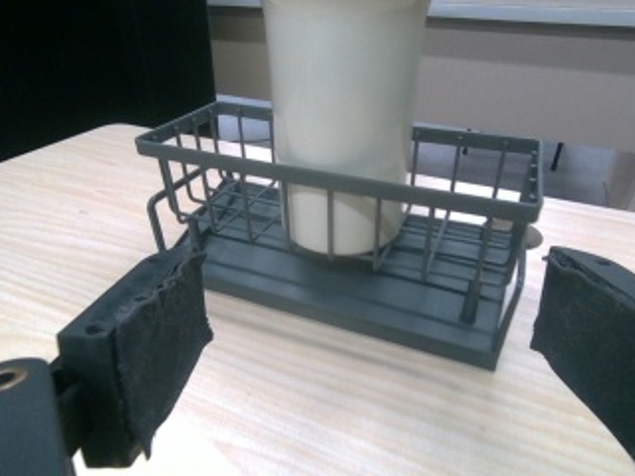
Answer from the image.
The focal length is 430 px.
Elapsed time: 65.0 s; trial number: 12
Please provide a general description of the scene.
A dark grey wire rack with a solid base tray stands on a light wood-grain table, and a tall, whitish cylindrical container sits inside it. Two dark gripper fingers are visible in the foreground on either side. The background includes a dark area on the left and a pale panel or wall behind the table.
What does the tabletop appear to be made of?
The tabletop appears to be made of light-coloured wood or a wood-effect laminate.
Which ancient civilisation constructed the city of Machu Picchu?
The Inca civilisation
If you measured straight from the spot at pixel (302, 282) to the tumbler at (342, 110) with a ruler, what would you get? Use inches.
4.7 inches.
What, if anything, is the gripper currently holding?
Nothing; the gripper is open.
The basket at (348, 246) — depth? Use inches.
10.0 inches.
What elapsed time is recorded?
The recorded elapsed time is 65.0 s.
